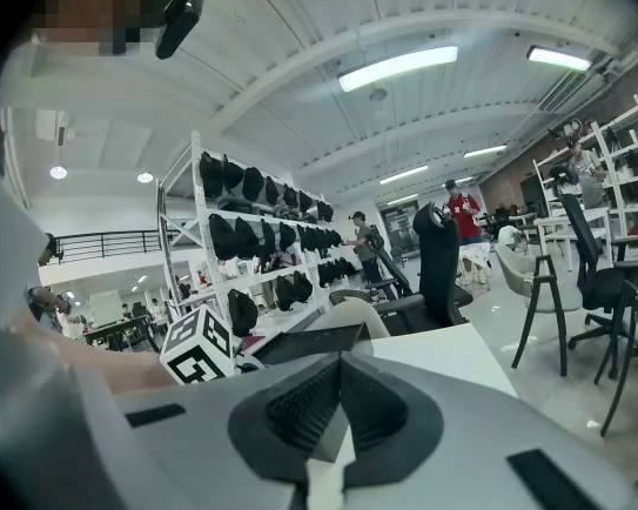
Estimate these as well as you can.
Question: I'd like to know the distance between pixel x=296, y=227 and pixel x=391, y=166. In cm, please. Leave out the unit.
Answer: 345.5

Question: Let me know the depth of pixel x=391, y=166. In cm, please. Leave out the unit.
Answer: 379.4

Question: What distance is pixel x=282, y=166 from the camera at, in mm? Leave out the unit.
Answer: 2906

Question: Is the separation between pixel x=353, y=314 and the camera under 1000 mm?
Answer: Yes.

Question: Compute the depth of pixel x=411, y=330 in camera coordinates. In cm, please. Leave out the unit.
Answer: 66.2

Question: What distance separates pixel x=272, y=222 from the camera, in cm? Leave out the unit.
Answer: 133.2

